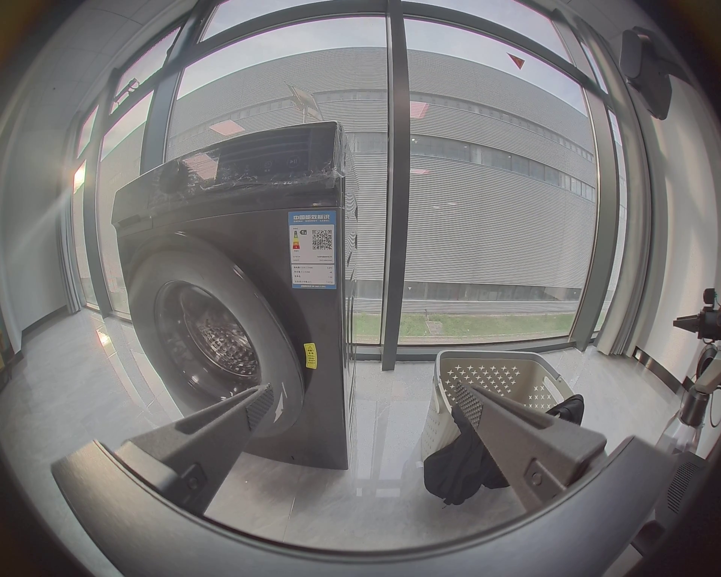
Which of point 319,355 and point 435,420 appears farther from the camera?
point 435,420

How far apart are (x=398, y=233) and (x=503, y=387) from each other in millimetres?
670

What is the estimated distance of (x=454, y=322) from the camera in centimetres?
100.5

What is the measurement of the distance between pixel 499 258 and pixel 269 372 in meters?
1.104

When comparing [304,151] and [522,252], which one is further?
[522,252]

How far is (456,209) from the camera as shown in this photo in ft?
2.716

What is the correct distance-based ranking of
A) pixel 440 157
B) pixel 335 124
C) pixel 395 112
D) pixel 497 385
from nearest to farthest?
1. pixel 335 124
2. pixel 497 385
3. pixel 395 112
4. pixel 440 157

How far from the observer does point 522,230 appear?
0.830m

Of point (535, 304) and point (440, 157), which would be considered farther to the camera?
point (535, 304)

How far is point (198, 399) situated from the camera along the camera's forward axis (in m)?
0.387

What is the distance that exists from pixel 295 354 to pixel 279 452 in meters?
0.439

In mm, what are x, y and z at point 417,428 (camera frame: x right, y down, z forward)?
(214, 519, 615)

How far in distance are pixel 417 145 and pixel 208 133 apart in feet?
3.694

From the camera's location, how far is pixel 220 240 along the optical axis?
257 mm

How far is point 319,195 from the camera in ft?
0.770

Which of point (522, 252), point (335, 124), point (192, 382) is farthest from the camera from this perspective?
point (522, 252)

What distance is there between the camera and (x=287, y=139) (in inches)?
8.36

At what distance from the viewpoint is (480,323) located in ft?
3.298

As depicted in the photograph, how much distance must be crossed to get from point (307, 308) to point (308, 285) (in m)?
0.037

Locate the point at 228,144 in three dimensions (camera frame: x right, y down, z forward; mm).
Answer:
(-197, -215, 215)

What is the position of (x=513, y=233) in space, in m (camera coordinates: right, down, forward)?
(0.801, -0.289, 0.840)

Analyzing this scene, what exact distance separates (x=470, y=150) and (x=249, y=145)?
966mm

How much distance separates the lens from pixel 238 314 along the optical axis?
26.8cm
